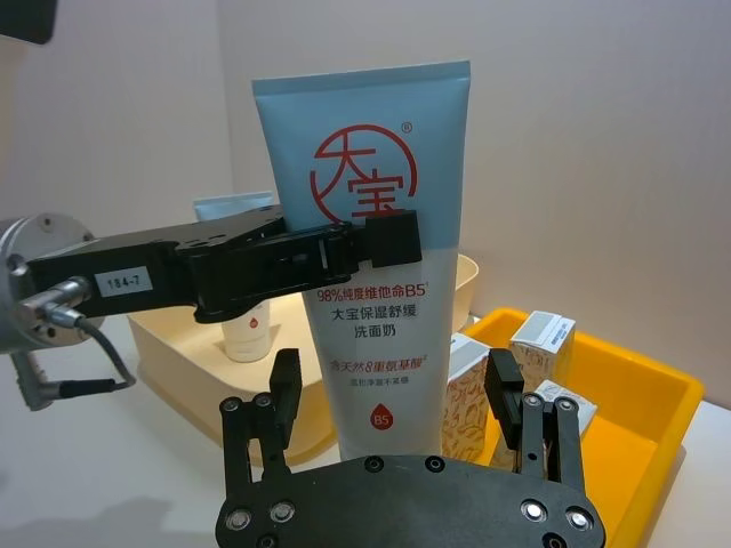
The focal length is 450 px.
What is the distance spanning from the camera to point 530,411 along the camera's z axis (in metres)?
0.143

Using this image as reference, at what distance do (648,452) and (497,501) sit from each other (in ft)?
1.115

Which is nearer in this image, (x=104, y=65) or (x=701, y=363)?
(x=701, y=363)

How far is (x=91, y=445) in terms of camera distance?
37.1 centimetres

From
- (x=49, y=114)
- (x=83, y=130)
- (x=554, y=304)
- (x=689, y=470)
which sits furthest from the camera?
(x=83, y=130)

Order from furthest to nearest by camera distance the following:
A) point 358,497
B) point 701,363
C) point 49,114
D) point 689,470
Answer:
point 49,114 > point 701,363 > point 689,470 > point 358,497

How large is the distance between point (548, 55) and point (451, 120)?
0.361m

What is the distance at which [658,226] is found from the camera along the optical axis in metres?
0.422

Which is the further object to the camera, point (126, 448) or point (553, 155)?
point (553, 155)

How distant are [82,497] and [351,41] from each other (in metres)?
0.572

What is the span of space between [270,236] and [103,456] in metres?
0.313

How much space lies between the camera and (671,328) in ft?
1.450

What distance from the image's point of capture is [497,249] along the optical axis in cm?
54.2

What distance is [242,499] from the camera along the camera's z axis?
0.113m

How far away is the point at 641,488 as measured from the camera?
0.836 feet

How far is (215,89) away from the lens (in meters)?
0.779

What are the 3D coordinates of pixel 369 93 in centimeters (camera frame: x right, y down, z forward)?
(0.1, -6.1, 15.1)

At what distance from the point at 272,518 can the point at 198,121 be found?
78.5 cm

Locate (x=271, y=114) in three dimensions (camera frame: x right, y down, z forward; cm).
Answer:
(-3.4, -5.6, 15.7)

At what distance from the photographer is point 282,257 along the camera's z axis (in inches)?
5.72

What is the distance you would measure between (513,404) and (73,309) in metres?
0.157

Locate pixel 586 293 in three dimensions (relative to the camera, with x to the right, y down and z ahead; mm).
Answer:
(239, 22, 487)

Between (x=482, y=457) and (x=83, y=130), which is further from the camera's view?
(x=83, y=130)
